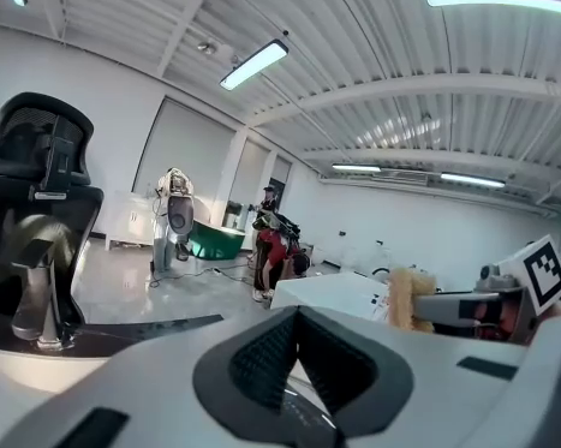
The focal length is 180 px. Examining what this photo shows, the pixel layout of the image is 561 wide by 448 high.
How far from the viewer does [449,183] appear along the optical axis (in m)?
3.155

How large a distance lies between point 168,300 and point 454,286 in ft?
16.751

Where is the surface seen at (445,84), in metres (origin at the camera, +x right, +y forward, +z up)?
(1.635, 1.104, 1.419)

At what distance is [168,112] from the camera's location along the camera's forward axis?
8.849 ft

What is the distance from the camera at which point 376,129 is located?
261.9 cm

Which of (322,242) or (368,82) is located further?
(322,242)

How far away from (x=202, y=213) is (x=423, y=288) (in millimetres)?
3858

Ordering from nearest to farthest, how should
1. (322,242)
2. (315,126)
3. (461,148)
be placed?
(461,148), (315,126), (322,242)

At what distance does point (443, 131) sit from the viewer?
1.914 meters

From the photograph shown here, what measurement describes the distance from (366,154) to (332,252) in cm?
288.0

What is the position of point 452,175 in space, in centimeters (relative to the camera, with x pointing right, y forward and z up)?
(308.8, 239.2, 85.9)

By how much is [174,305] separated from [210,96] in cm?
345.1

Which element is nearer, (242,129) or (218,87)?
(218,87)

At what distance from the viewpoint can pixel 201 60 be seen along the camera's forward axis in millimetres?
2017

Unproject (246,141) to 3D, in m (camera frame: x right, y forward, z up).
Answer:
(-0.787, 3.886, 1.878)

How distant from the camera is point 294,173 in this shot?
497.7 cm

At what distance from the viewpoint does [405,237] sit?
3.796m

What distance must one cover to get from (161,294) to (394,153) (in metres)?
4.237

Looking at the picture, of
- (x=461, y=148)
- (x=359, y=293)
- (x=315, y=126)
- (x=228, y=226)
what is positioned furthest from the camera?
(x=228, y=226)

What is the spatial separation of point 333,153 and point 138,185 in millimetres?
4001

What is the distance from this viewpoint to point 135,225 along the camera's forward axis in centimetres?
228.4

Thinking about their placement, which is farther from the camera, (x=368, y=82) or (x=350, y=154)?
(x=350, y=154)

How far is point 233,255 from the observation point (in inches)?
133.21
